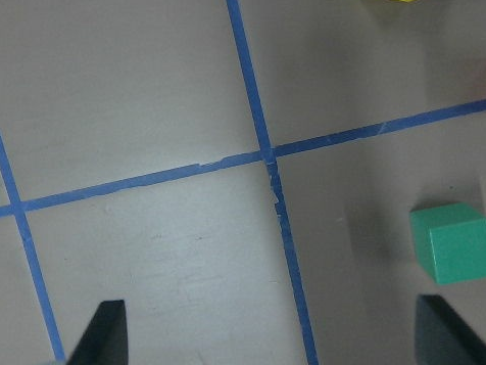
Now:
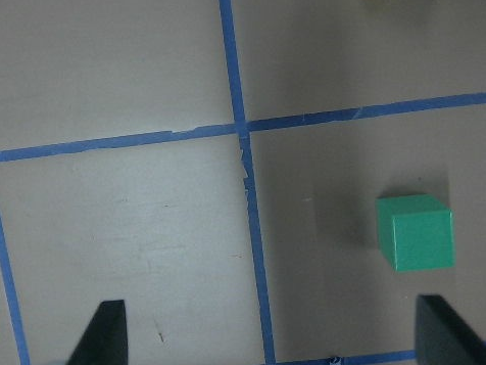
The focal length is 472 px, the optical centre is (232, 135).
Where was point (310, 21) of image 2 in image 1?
[325, 43]
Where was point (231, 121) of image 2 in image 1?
[256, 148]
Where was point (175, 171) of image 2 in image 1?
[205, 203]
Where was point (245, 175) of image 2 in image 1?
[276, 200]
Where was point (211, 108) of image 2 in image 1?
[236, 138]
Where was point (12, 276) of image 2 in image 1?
[55, 321]
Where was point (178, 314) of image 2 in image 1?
[221, 345]
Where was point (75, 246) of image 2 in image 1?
[114, 286]
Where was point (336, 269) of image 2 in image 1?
[376, 286]
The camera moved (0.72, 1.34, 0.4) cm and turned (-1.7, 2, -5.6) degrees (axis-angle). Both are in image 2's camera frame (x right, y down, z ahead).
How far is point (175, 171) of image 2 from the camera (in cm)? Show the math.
Match in image 1: (205, 203)
Lens distortion: small
Without the rotation = (205, 203) rotated by (1.7, -2, 5.6) degrees = (183, 185)
Parallax in y = 185 − 171 = 14 px
Pixels from centre = 185 − 135 = 50 px
Depth = (focal length × move down − pixels from centre × move ahead) / parallax = (472 × 1.34 − 50 × 0.4) / 14 = (632.48 − 20) / 14 = 612.48 / 14 = 43.7 cm
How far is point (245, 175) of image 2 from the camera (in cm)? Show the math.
Match in image 1: (276, 200)
Lens distortion: small
Without the rotation = (276, 200) rotated by (1.7, -2, 5.6) degrees = (253, 189)
Parallax in y = 189 − 175 = 14 px
Pixels from centre = 189 − 135 = 54 px
Depth = (focal length × move down − pixels from centre × move ahead) / parallax = (472 × 1.34 − 54 × 0.4) / 14 = (632.48 − 21.6) / 14 = 610.88 / 14 = 43.6 cm
